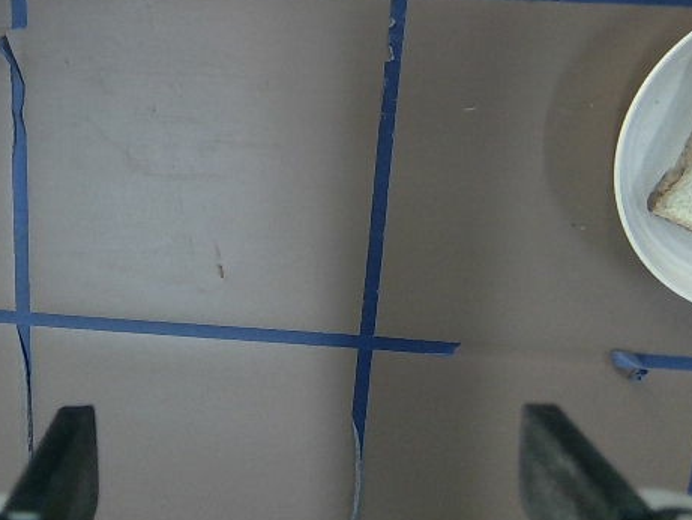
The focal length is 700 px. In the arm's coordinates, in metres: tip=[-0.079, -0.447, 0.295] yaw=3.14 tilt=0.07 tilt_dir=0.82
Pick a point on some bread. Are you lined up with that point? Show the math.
Bread: pixel (686, 196)
Going straight down, the gripper lands at: (293, 183)
Gap right in the picture ~ 0.242 m
Gap up in the picture ~ -0.008 m
Picture right, in the arm's axes = (cos(yaw), sin(yaw)) = (cos(3.14), sin(3.14)) = (-1.000, 0.002)
Picture up, in the arm's axes = (-sin(yaw), cos(yaw)) = (-0.002, -1.000)
Move = gap right * picture right + gap up * picture up = 0.242 * (-1.000, 0.002) + (-0.008) * (-0.002, -1.000) = (-0.242, 0.008) m
Goal = tip + move = (-0.079, -0.447) + (-0.242, 0.008) = (-0.321, -0.439) m
Distance to move = sqrt((-0.242)**2 + 0.008**2) = 0.242 m
Lined up (within 0.02 m)? 0.242 >= 0.02, so no
